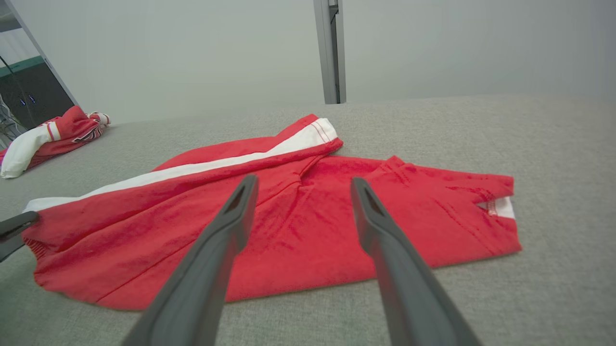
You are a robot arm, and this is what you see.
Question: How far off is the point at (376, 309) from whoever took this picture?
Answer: 13.7 cm

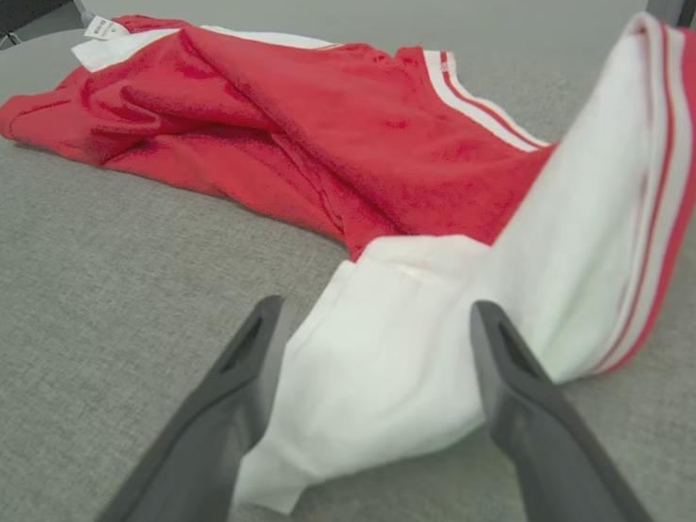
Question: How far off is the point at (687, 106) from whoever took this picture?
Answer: 10.3 cm

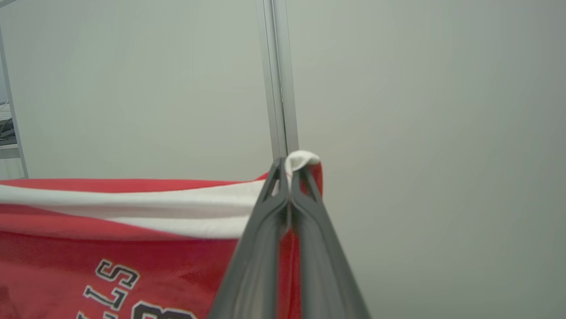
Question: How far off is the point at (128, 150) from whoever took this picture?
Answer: 72.5 cm

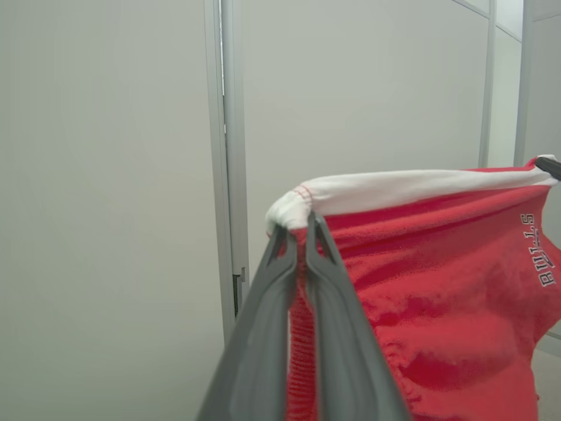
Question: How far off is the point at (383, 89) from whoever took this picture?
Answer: 64.9 cm

